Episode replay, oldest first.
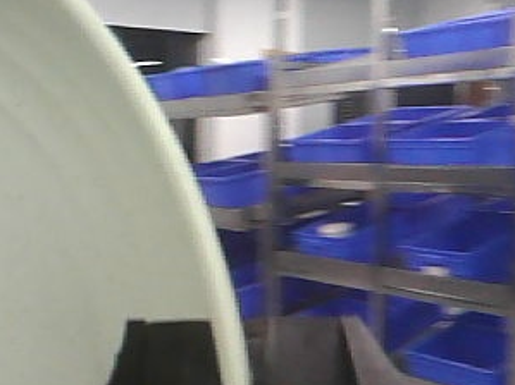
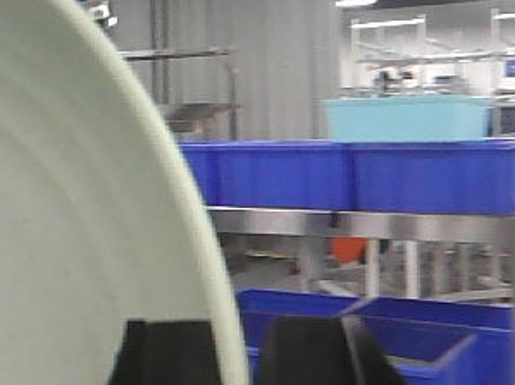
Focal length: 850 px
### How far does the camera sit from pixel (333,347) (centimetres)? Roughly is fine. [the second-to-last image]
11 cm

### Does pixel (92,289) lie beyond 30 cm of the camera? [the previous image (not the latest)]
nope

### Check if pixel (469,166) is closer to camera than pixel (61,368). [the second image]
nope

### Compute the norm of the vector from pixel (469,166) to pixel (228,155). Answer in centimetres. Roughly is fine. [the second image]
51 cm

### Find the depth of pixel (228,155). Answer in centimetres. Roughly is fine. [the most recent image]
180 cm

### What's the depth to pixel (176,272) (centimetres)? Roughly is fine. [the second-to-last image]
13 cm

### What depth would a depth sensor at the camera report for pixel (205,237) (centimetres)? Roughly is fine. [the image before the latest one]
13 cm

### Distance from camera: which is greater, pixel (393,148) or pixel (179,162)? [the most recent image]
pixel (393,148)

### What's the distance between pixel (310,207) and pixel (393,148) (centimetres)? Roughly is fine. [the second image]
22 cm

